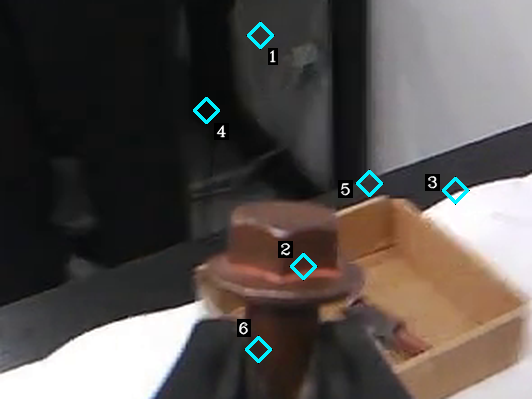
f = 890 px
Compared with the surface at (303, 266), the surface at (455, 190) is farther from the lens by 61.9 cm.
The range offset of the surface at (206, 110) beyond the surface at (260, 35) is 40.8 cm.
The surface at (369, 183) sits 74.6 cm from the camera.
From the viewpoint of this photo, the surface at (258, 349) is 10.6 cm away.
